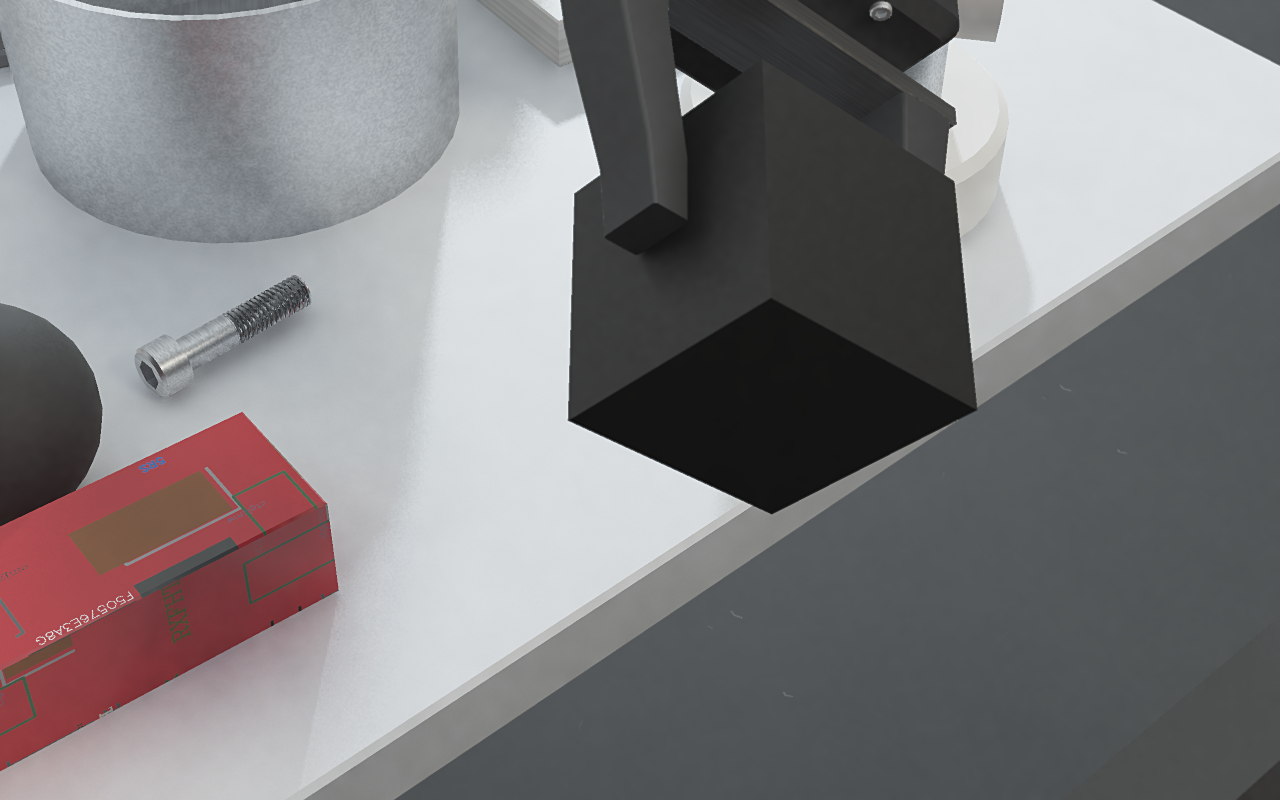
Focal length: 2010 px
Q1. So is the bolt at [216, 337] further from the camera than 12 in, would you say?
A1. yes

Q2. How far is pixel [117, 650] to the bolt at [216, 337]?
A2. 5.6 in

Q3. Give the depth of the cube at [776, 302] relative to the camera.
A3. 14.4 in

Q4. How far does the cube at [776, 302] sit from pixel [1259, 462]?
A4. 48.7 in

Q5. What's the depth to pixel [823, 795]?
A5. 50.7 in

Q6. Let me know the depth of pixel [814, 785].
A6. 50.9 in

